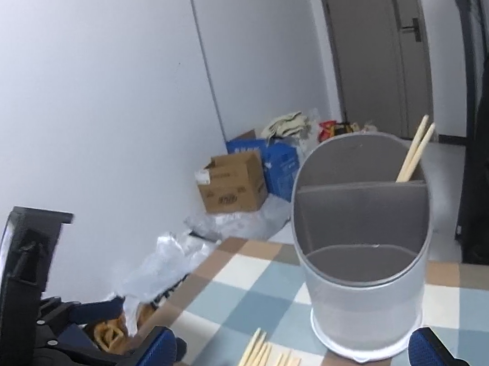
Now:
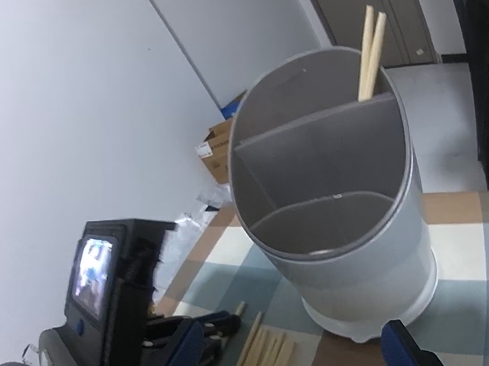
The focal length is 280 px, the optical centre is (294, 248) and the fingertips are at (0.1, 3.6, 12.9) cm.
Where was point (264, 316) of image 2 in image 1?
[269, 334]
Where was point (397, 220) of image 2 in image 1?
[414, 270]
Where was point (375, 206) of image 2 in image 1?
[401, 258]
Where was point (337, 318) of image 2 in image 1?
[346, 339]
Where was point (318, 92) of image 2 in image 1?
[366, 164]
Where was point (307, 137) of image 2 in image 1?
[354, 197]
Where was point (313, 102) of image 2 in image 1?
[360, 171]
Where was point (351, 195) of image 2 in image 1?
[384, 247]
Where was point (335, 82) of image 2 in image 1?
[382, 161]
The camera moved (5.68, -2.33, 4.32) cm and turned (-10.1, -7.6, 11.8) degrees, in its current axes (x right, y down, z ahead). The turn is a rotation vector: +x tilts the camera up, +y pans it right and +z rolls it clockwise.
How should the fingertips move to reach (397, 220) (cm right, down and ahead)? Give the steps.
Match in image 1: (414, 270)
Lens distortion: too large to triangulate
Depth by eye ≈ 12.4 cm
Right of the camera ≈ 4.8 cm
Down from the camera ≈ -1.3 cm
From the fingertips = (right, down, depth) - fingertips = (4.8, -1.3, 12.4) - (0.1, 3.6, 12.9) = (4.7, -4.9, -0.5) cm
Between the fingers? no
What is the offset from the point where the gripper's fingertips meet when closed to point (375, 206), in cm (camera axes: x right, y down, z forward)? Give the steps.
Match in image 1: (401, 258)
Lens distortion: small
Corrected for the turn = (401, 258) rotated by (10.1, 7.6, -11.8) degrees = (443, 180)
Shift in x = 443 - 375 = 68 px
Pixels from centre = 443 - 294 = 149 px
Depth = (focal length * move right - pixels from centre * move ahead) / shift = (280 * 5.68 - 149 * 4.32) / 68 = (1590.4 - 643.68) / 68 = 946.72 / 68 = 13.9 cm
Right of the camera ≈ 4.2 cm
Down from the camera ≈ -2.1 cm
From the fingertips = (right, down, depth) - fingertips = (4.2, -2.1, 13.9) - (0.1, 3.6, 12.9) = (4.1, -5.7, 1.0) cm
Between the fingers? no
